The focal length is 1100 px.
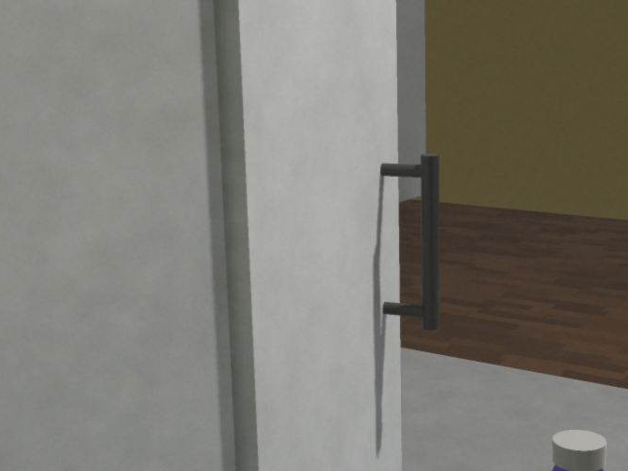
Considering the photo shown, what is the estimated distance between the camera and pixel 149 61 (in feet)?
1.55

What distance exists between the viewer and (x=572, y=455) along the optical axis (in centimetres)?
62.5

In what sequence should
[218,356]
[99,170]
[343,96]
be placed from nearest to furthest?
[99,170], [218,356], [343,96]

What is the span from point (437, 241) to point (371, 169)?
0.06 metres

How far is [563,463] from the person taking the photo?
0.63m

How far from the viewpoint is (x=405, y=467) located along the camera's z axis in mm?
949

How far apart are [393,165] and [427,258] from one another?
5.9 cm

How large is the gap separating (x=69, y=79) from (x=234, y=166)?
8.8 centimetres

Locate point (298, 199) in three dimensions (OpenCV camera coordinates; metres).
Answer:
(-0.008, -0.018, 0.559)

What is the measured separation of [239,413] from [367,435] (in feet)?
0.54

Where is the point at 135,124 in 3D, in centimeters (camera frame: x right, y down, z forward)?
(-7.7, -4.8, 47.5)

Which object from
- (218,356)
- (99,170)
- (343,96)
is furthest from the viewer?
(343,96)

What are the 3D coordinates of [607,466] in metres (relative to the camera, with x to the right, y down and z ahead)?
(0.249, 0.196, 0.942)

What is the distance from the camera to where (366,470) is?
2.227 feet

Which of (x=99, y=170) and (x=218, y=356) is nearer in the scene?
(x=99, y=170)

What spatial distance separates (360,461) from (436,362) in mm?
556

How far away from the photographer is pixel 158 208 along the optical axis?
48.8 centimetres

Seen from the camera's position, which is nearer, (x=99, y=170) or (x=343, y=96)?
(x=99, y=170)

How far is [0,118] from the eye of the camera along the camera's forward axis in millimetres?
443

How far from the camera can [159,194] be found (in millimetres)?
487

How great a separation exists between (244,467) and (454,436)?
506mm

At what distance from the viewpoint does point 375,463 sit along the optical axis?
693mm
